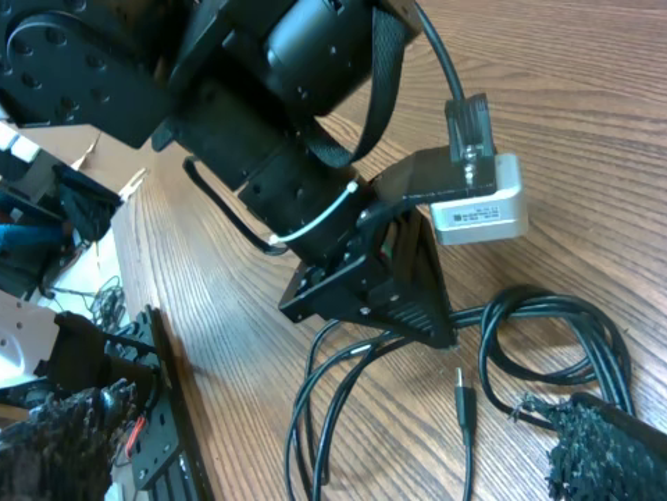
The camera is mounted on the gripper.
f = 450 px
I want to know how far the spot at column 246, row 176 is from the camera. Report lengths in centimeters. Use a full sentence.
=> Relative to the camera, the spot at column 246, row 176 sits at a depth of 21.7 cm.
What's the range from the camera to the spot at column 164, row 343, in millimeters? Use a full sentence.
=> Relative to the camera, the spot at column 164, row 343 sits at a depth of 573 mm.
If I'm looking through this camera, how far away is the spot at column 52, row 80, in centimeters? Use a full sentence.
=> The camera is separated from the spot at column 52, row 80 by 16.9 cm.
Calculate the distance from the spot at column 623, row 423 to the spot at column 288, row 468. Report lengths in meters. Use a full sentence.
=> A string stretched from the spot at column 623, row 423 to the spot at column 288, row 468 would measure 0.347 m.
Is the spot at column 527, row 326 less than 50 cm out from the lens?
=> yes
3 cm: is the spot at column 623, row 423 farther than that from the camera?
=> yes
